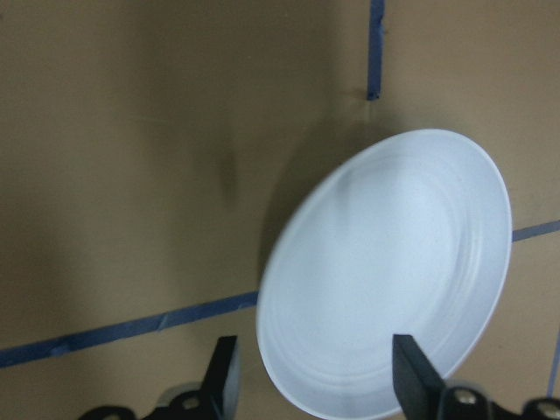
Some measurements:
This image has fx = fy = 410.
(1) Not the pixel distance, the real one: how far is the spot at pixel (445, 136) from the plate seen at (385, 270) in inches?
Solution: ~3.9 inches.
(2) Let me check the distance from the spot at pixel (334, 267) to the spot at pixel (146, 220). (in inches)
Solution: ~4.7 inches.
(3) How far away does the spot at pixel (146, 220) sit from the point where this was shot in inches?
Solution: ~8.1 inches.
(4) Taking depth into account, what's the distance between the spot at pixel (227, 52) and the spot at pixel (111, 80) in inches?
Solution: ~2.2 inches.
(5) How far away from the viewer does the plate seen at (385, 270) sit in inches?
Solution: ~11.1 inches.
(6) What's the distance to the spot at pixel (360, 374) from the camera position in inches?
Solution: ~11.3 inches.
